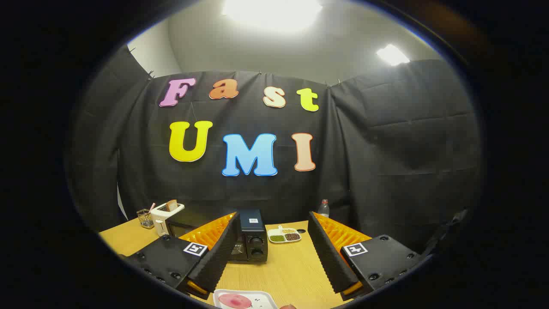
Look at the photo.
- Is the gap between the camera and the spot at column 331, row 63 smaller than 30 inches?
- no
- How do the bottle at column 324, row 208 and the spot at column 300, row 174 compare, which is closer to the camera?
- the bottle at column 324, row 208
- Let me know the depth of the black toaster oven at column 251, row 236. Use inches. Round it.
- 13 inches
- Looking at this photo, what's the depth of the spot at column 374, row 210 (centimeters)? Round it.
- 62 centimeters
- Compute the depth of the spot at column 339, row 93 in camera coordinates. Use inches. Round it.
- 40 inches
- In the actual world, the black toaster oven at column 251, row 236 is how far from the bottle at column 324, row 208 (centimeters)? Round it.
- 39 centimeters
